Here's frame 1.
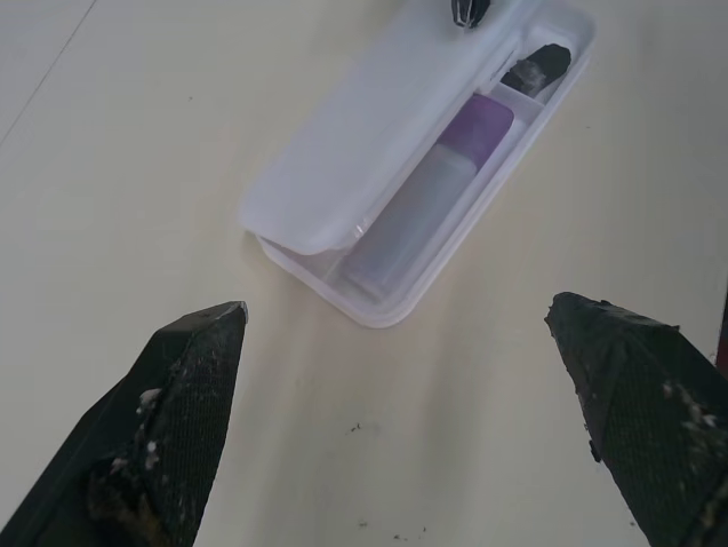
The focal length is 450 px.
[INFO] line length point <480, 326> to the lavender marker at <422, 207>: 6 cm
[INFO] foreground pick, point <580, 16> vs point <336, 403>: Point <336, 403>
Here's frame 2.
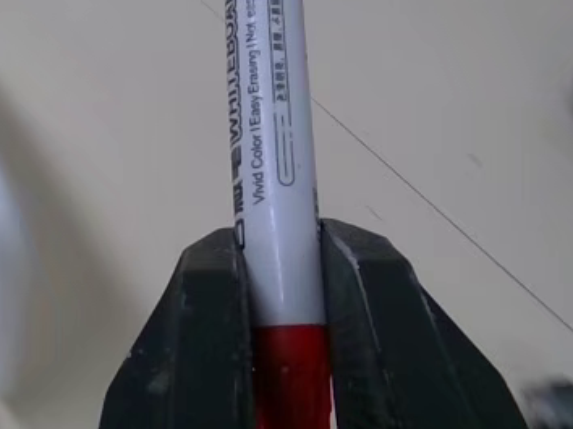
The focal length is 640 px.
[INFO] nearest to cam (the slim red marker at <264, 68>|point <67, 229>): The slim red marker at <264, 68>
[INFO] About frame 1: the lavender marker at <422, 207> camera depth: 23 cm
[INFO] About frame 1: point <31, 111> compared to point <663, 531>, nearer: Point <663, 531>
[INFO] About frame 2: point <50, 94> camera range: 28 cm
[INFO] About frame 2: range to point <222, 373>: 7 cm
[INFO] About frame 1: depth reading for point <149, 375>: 7 cm
